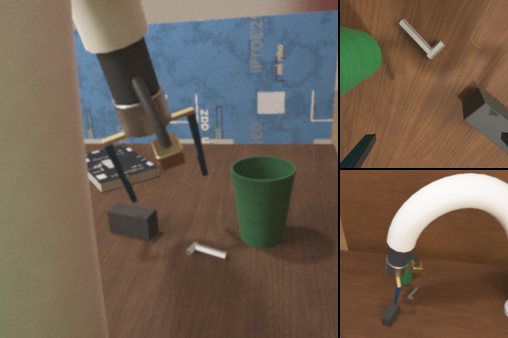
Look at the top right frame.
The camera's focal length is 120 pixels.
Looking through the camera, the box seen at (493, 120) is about 4.5 inches away.
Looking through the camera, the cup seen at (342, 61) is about 3.7 inches away.
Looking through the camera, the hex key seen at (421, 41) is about 5.1 inches away.
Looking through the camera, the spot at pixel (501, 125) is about 4.4 inches away.
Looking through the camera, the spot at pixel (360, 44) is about 4.8 inches away.
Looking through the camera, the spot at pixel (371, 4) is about 5.4 inches away.
